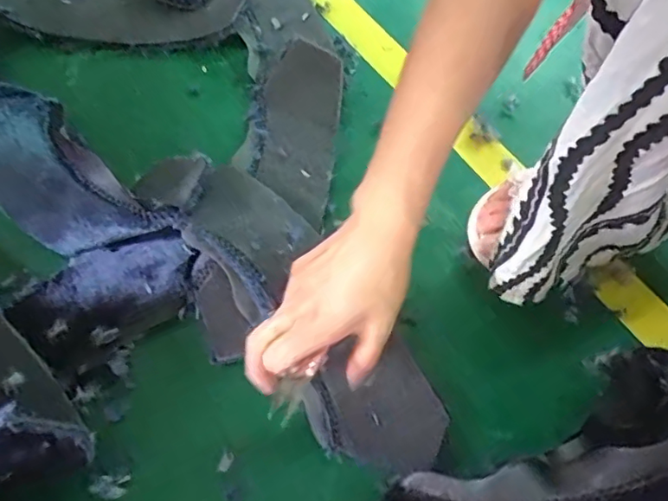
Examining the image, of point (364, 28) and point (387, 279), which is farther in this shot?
point (364, 28)

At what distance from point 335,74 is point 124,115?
0.229 meters

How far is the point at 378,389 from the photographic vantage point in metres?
0.442

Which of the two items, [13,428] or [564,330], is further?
[564,330]

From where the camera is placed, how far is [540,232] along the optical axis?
333mm

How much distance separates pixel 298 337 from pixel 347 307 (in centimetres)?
4.0

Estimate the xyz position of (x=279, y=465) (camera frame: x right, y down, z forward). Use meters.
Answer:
(-0.042, 0.165, 0.438)

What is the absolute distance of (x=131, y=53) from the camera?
1.893 feet

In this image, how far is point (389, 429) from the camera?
43.2cm

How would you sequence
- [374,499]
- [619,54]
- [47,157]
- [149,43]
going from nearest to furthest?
[619,54] → [374,499] → [47,157] → [149,43]

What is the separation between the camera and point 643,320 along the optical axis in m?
0.503

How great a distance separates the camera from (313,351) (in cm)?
38.4

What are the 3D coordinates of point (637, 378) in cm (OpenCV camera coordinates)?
(23.5, 9.9, 43.3)

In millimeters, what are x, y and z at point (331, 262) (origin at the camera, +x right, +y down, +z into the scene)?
(-1, 8, 383)

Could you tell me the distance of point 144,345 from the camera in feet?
1.501

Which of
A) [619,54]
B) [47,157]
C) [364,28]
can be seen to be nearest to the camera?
[619,54]

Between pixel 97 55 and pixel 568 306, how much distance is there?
53.2cm

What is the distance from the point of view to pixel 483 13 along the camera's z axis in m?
0.331

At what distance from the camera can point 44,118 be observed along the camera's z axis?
1.670ft

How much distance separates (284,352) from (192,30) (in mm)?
377

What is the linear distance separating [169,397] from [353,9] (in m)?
0.475

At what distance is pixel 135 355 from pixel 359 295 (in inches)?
7.99

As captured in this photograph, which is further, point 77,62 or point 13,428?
point 77,62
